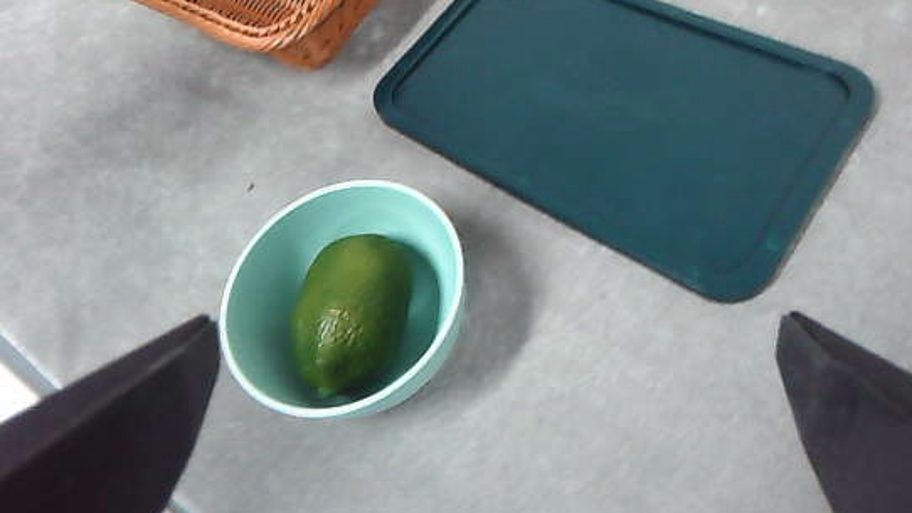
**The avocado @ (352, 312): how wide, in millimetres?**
Somewhere near 54 mm.

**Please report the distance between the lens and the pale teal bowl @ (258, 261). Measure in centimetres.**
Estimated at 38 cm.

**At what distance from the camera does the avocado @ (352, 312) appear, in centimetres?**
About 36 cm from the camera.

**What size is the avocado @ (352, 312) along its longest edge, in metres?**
It's 0.08 m long.

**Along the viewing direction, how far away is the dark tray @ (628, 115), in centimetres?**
About 44 cm from the camera.

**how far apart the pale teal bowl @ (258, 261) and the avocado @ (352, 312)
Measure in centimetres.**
About 6 cm.

